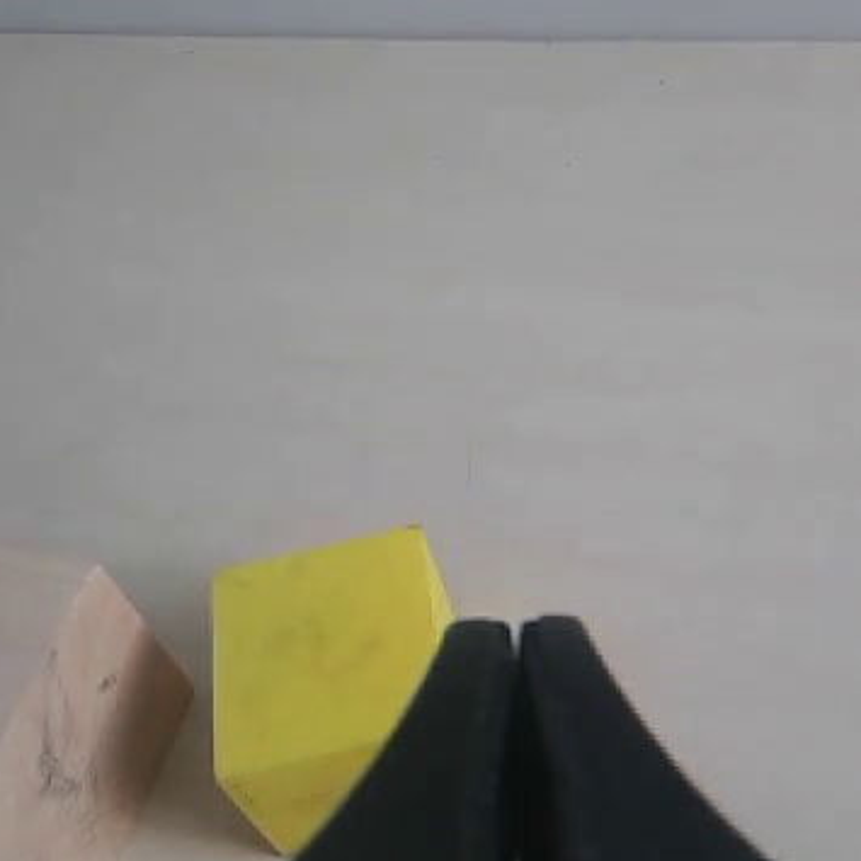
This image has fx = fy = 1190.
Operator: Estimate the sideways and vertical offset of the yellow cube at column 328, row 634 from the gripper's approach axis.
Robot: left 44 millimeters, down 99 millimeters
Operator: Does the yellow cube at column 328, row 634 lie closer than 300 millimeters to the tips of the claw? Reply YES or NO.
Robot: YES
